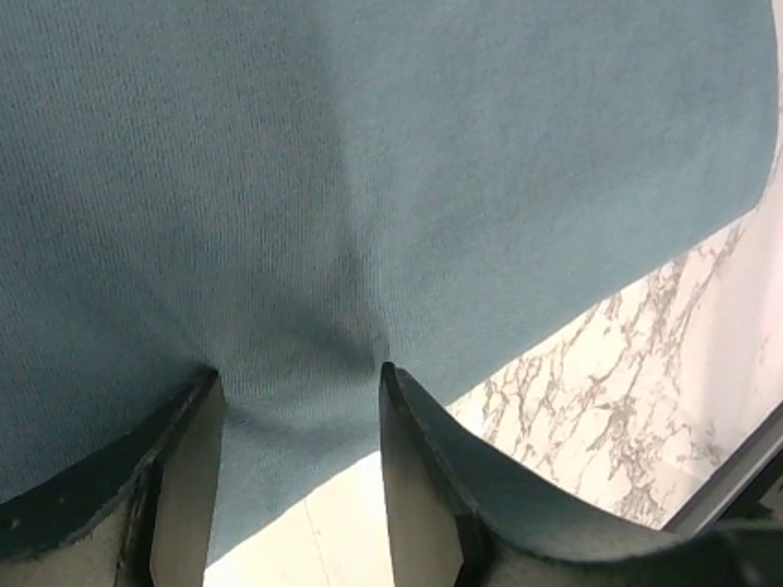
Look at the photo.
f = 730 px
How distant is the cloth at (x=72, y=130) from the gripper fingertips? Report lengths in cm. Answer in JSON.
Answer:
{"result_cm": 6.6}
